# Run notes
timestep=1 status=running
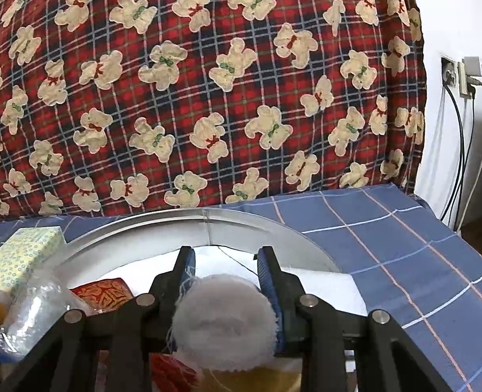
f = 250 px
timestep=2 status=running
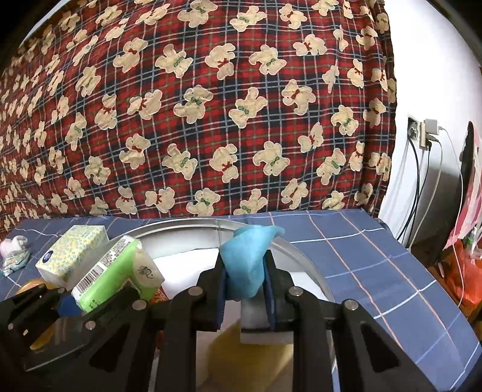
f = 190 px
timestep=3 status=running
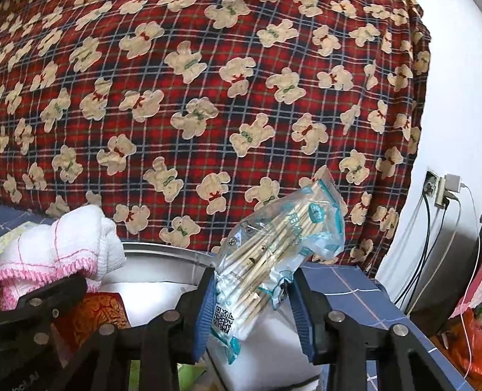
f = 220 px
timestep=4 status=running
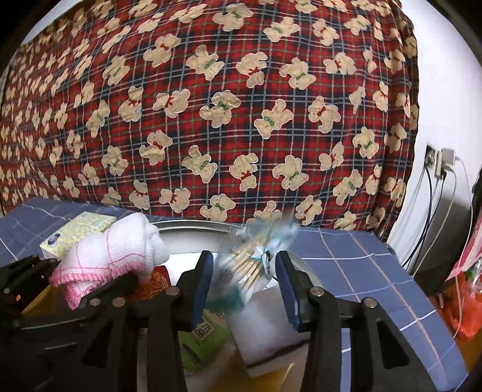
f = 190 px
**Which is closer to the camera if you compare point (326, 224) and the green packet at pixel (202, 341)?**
The green packet at pixel (202, 341)

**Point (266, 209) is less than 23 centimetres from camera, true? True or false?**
False

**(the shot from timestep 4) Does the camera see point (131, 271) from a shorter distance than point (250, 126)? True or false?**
True

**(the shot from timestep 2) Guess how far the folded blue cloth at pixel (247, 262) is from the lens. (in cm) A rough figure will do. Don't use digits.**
Nine centimetres

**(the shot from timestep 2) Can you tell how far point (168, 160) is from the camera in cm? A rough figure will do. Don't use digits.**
Thirty-four centimetres

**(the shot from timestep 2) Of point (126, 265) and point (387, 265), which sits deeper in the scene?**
Point (387, 265)

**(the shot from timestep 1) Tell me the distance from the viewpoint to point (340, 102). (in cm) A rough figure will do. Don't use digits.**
Thirty-seven centimetres

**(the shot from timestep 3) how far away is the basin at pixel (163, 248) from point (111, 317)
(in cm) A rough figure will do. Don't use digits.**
Thirteen centimetres

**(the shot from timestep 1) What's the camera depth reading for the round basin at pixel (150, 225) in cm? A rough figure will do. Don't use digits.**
Twenty-six centimetres

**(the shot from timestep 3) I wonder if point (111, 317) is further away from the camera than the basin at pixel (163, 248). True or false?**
False

